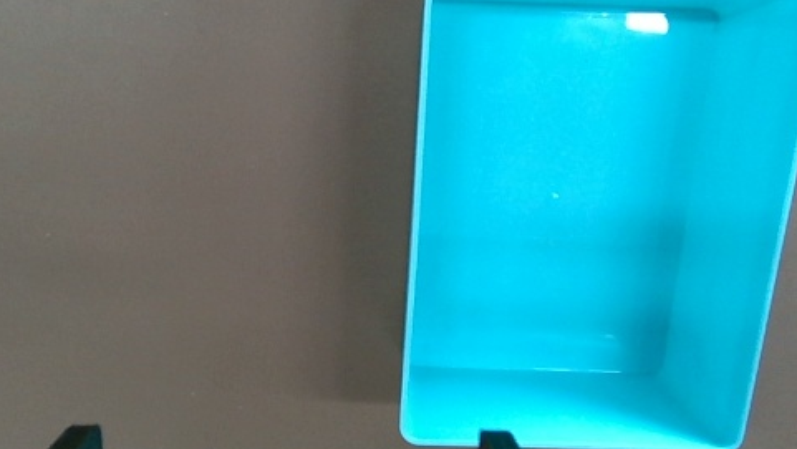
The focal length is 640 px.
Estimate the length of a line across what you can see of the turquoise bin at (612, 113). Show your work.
Actual size ≈ 24.8 cm
Opposite edges: (415, 197), (787, 219)
Apparent size = sqrt((787 - 415)^2 + (219 - 197)^2) = 373 px
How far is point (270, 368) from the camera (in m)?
0.546
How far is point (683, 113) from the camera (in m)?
0.487
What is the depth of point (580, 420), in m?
0.468
